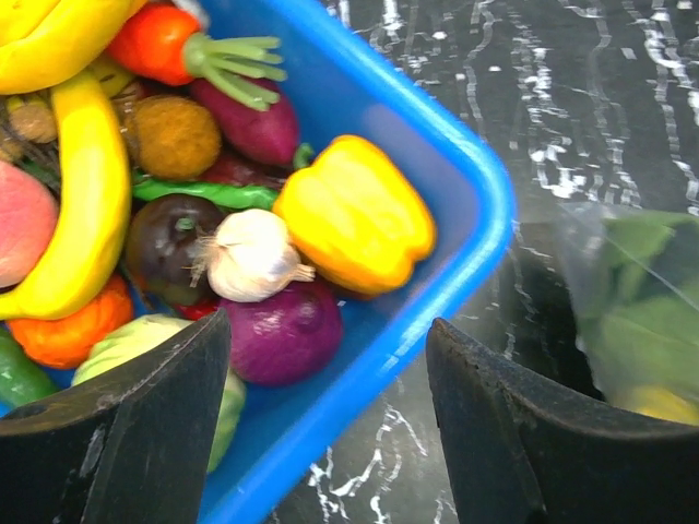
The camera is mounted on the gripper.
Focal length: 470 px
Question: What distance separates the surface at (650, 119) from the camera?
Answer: 35.4 centimeters.

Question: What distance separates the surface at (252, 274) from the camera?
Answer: 22.4 centimeters.

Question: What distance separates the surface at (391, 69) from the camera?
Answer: 22.2 centimeters.

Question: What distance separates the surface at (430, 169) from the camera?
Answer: 23.9 centimeters.

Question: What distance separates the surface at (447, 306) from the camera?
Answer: 20.8 centimeters.

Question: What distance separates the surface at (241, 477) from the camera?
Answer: 20.3 centimeters.

